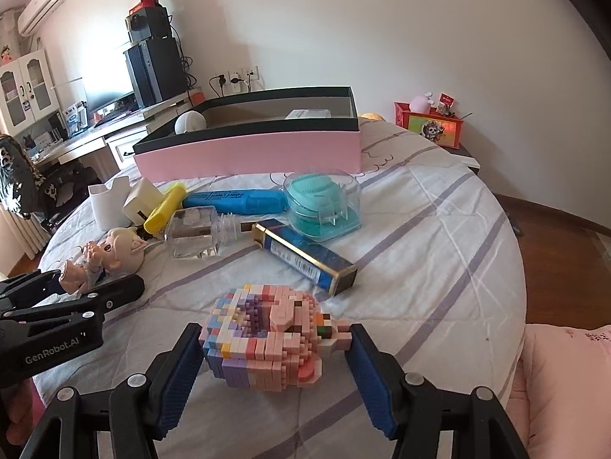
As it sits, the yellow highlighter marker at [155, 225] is 1.2in tall.
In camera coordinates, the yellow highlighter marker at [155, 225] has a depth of 7.5in.
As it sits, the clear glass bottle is 0.7in tall.
